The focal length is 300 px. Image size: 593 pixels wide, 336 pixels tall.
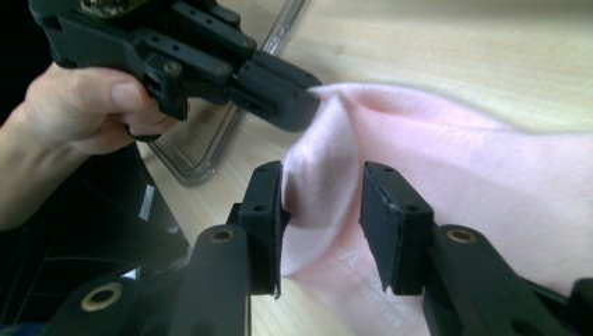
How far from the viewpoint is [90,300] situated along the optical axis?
5.4 centimetres

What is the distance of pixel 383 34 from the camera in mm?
149

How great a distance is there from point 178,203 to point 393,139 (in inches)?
6.70

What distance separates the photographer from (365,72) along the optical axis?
15.0cm

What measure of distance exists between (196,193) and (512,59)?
193mm

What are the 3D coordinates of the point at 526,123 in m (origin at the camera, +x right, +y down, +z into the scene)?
(0.076, -0.014, 0.098)

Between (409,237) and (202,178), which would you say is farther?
(202,178)

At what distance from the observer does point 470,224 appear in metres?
0.10

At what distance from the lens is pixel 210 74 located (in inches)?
5.31

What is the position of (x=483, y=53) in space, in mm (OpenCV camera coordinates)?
(71, -43, 114)

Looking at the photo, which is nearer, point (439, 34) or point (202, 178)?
point (439, 34)

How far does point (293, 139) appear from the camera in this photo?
6.64 inches

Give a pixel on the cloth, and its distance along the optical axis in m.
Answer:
[448, 174], 0.109 m

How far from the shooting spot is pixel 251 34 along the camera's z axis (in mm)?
236

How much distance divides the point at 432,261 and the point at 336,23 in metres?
0.15

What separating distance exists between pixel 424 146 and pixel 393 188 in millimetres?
49

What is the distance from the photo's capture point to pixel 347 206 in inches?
4.50

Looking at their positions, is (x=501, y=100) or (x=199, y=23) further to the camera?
(x=199, y=23)
